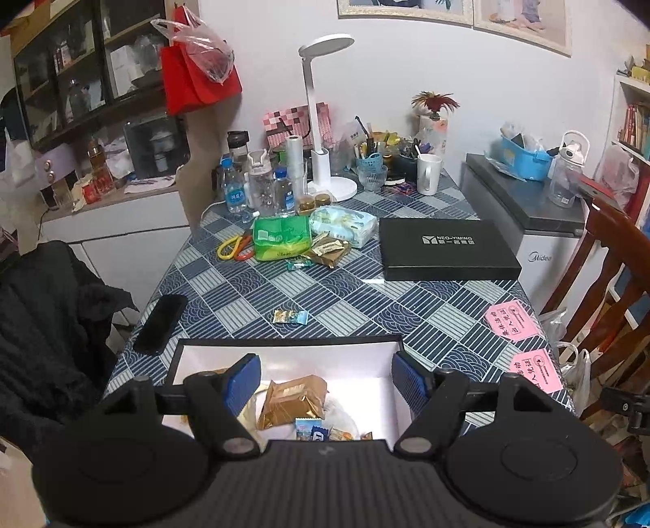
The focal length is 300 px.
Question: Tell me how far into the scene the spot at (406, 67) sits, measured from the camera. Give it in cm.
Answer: That's 89.7 centimeters.

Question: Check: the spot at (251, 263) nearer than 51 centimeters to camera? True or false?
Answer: false

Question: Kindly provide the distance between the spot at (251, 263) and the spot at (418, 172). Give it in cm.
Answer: I'd say 59.1 centimeters.

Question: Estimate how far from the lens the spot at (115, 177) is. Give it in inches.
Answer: About 38.6 inches.

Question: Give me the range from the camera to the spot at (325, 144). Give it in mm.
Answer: Roughly 980 millimeters from the viewpoint.

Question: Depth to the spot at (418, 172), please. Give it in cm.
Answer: Depth: 88.9 centimeters.

